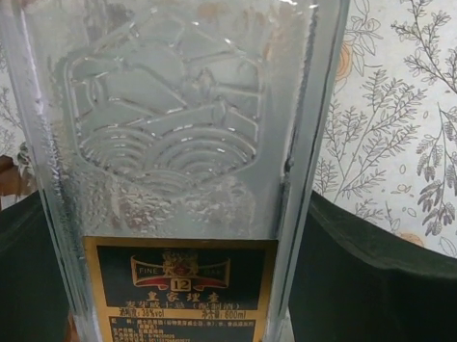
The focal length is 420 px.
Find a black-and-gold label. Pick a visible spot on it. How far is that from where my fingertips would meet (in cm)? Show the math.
Where the fingertips would meet: at (181, 175), depth ≈ 14.9 cm
Black-and-gold label: at (180, 289), depth ≈ 9.1 cm
Ahead = object depth - fingertip depth = 9.1 - 14.9 = -5.8 cm
Right of the fingertips ≈ 0.1 cm
Down from the fingertips ≈ 1.8 cm
Total distance = √(ahead² + right² + down²) = √((-5.8)² + 0.1² + 1.8²) = 6.1 cm
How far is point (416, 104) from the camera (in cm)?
30.2
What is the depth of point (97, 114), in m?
0.076
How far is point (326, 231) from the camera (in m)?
0.088
